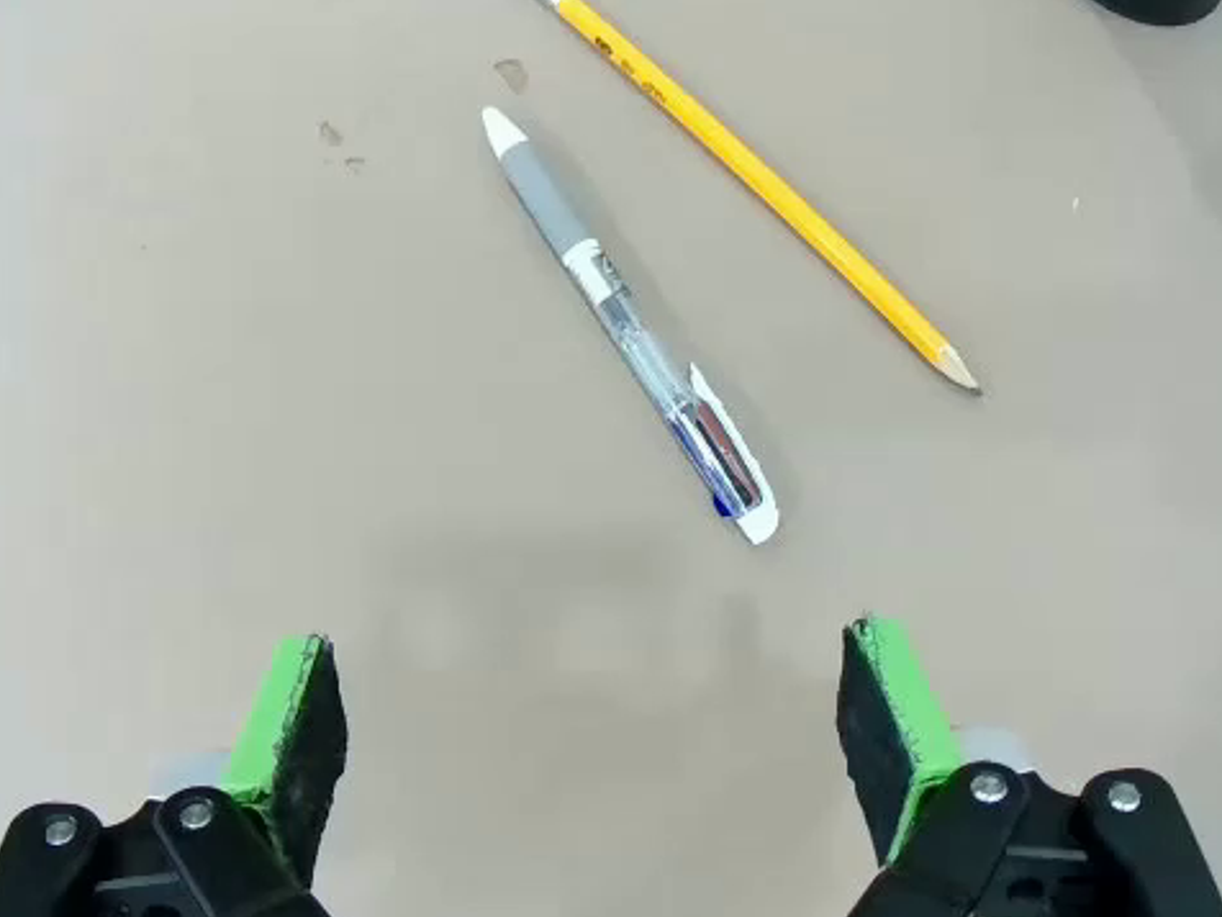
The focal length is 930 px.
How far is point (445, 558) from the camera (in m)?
0.250
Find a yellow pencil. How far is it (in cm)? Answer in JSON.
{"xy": [648, 75], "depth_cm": 25.5}
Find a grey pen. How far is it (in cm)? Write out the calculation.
Position in the image: (704, 432)
Edges: (499, 111), (768, 533)
Size in the image = √((768 − 499)² + (533 − 111)²) = 500 px
Actual size ≈ 14.0 cm
Distance from the camera = focal length × actual size / size in the image = 930 × 14.0 / 500 = 26.0 cm
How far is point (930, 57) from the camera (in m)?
0.248
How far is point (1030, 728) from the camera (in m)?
0.219
